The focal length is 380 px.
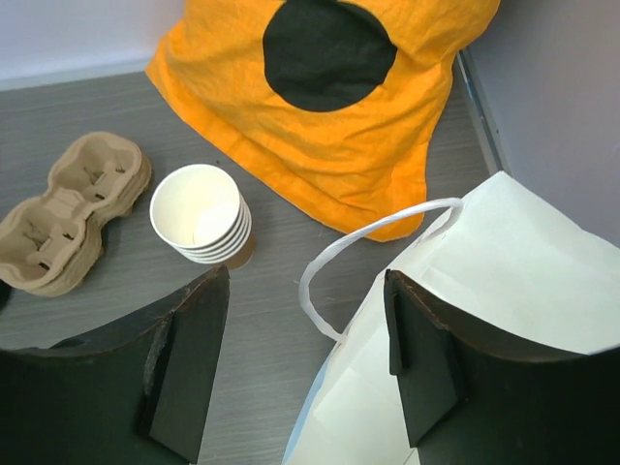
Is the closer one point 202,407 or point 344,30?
point 202,407

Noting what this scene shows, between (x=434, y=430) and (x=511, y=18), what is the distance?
0.571 metres

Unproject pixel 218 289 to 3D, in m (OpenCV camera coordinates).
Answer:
(-0.033, 0.020, 0.134)

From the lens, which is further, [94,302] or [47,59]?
[47,59]

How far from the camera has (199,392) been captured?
0.112m

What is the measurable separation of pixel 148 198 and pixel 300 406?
13.56 inches

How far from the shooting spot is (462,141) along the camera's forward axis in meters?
0.540

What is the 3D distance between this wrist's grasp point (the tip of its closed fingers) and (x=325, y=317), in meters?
0.328

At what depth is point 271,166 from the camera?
0.534m

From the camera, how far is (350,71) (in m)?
0.404

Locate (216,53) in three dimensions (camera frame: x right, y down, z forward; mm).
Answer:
(-110, -207, 437)

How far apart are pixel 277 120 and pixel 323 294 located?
22.2cm

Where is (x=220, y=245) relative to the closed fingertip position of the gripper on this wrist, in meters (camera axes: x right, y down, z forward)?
(-0.087, -0.005, 0.223)

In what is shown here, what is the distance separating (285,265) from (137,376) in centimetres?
41.8

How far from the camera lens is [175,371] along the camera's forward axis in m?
0.093

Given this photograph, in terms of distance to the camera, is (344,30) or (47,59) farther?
(47,59)

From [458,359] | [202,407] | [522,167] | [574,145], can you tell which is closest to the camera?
[458,359]

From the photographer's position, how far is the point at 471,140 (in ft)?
1.773

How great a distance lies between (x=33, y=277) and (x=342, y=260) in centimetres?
36.8

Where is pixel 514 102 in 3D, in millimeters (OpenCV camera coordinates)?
(279, -178, 515)

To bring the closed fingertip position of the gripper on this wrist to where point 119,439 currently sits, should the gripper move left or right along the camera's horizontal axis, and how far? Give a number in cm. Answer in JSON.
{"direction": "left", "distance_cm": 3.3}

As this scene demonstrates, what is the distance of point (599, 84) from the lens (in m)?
0.374

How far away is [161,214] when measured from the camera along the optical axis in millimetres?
369

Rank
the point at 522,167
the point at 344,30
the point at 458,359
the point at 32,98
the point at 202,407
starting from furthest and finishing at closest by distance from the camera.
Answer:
the point at 32,98
the point at 522,167
the point at 344,30
the point at 202,407
the point at 458,359

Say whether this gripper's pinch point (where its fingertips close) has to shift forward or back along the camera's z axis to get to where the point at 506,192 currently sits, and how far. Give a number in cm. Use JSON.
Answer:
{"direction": "forward", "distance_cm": 9.0}

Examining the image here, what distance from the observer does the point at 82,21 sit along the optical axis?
56.5 centimetres

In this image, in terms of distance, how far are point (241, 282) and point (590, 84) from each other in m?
0.444
